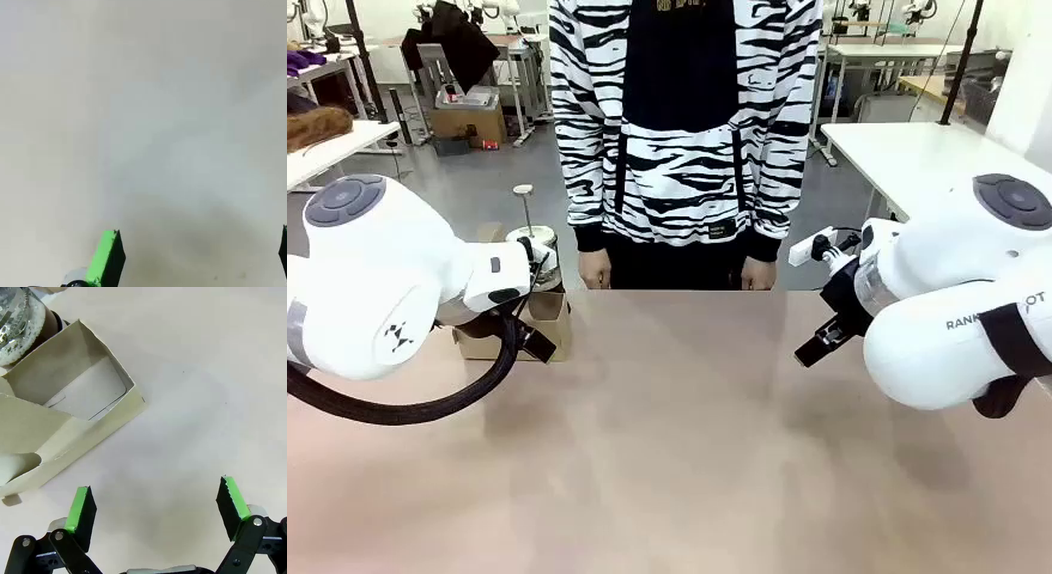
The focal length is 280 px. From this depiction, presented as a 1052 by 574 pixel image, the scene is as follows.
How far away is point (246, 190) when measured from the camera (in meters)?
0.245

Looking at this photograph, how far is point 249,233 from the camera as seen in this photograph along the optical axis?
23.9 cm

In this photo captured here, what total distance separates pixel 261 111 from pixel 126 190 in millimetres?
148

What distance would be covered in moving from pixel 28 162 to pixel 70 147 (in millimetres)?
45

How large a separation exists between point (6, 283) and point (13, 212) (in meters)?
0.075

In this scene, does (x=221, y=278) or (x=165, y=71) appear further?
(x=165, y=71)

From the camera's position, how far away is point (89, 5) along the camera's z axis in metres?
0.281

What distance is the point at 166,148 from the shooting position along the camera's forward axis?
254 mm

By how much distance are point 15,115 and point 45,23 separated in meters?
0.104

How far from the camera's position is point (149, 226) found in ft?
0.798

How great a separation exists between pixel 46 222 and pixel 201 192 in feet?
0.477

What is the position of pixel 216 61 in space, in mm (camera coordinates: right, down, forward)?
(70, -82, 266)

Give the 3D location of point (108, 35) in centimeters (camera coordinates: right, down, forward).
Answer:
(-3.8, -10.9, 27.4)

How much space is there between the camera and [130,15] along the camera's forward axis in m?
0.277

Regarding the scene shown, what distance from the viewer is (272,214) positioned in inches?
9.48

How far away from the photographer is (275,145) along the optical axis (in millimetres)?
251

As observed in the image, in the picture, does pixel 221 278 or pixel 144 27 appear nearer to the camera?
pixel 221 278

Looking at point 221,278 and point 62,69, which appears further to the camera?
point 62,69

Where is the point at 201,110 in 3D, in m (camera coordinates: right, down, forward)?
(0.053, -0.031, 0.259)

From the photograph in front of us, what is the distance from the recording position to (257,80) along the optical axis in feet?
0.861

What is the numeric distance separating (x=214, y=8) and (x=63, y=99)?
18.3 cm
